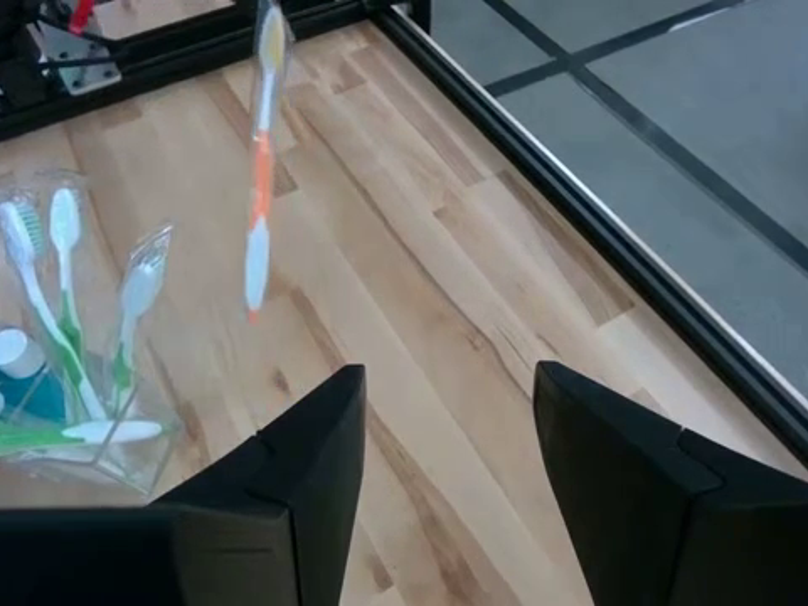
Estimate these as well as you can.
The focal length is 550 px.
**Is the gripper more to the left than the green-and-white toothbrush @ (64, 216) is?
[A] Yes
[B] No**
B

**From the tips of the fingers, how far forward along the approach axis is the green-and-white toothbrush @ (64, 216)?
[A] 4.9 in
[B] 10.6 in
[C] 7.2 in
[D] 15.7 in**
C

